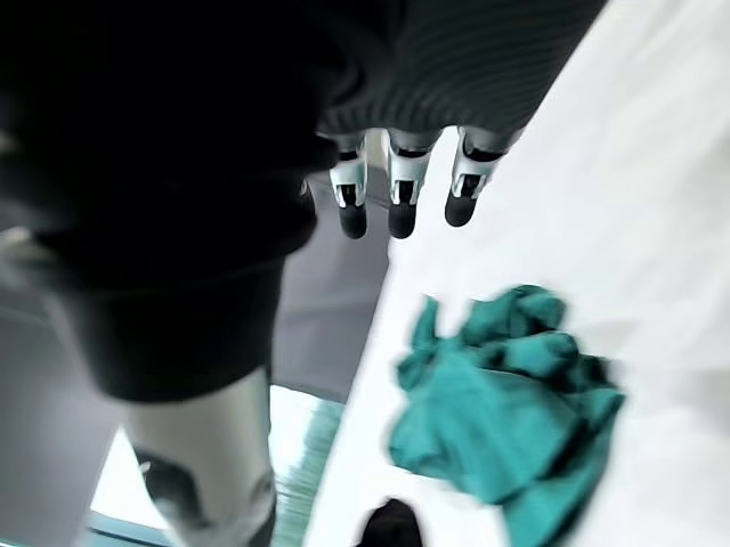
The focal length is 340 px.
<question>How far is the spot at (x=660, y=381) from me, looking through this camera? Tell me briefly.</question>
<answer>About 183 millimetres from the camera.</answer>
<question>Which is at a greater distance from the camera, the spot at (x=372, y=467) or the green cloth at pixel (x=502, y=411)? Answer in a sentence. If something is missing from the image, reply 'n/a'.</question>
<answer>The spot at (x=372, y=467) is further away.</answer>
